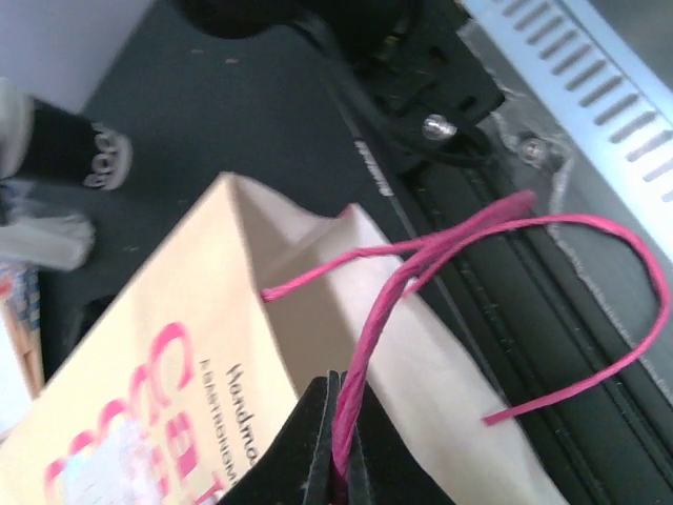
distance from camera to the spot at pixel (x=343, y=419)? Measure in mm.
70 mm

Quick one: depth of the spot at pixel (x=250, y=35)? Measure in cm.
18.8 cm

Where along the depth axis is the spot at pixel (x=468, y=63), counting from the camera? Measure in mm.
217 mm

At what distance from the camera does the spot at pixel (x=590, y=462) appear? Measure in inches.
7.0 in

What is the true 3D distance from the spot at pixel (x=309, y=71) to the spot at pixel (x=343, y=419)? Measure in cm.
27.3 cm

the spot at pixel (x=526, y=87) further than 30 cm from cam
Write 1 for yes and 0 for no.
0

